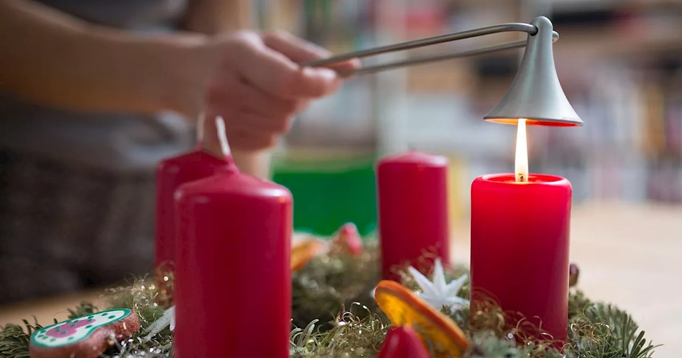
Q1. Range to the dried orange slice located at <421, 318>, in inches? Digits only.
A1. 15.1

